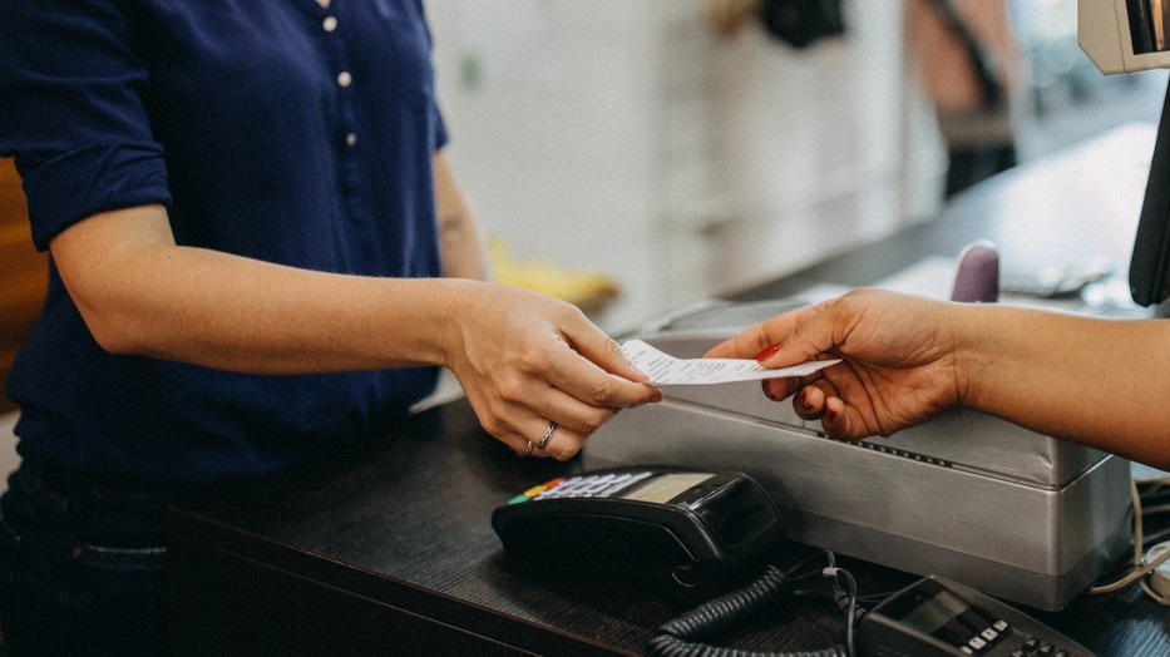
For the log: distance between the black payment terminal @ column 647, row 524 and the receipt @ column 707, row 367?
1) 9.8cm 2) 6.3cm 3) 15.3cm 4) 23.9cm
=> 1) 9.8cm
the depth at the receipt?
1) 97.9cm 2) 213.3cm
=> 1) 97.9cm
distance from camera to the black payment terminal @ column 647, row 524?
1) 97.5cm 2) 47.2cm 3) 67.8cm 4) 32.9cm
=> 1) 97.5cm
